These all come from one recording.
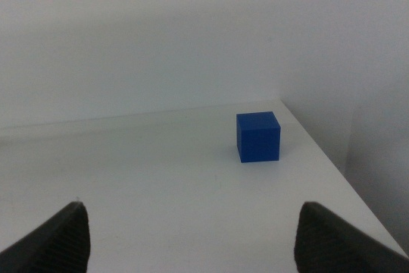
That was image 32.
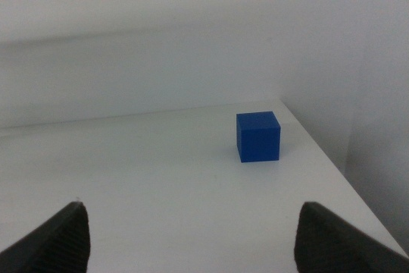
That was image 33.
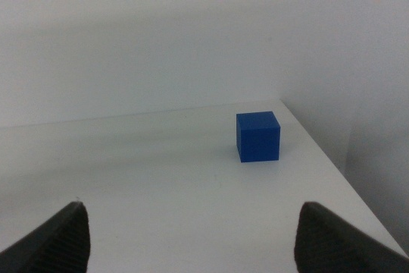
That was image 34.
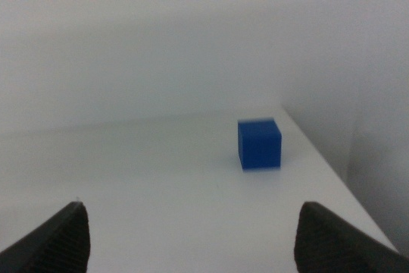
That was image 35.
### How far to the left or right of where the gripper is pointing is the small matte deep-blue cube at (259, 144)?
Right: 10.4 centimetres.

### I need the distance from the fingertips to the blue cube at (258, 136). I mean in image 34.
Roughly 34.4 centimetres.

